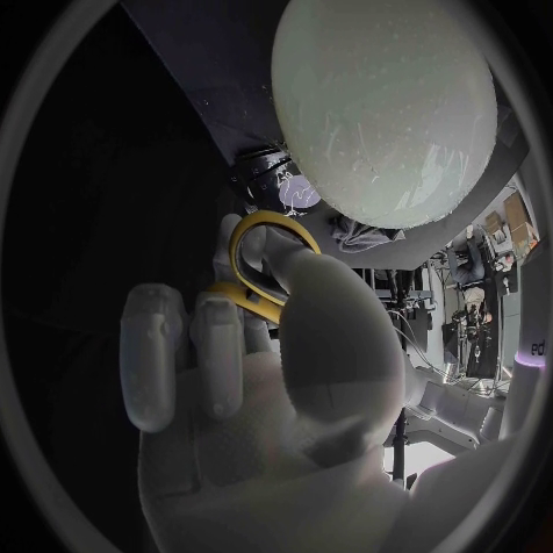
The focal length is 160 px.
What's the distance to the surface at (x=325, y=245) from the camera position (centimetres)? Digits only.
46.1
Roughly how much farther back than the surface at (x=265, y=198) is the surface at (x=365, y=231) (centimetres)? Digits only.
6.0
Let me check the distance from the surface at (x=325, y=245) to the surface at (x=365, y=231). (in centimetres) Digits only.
12.9
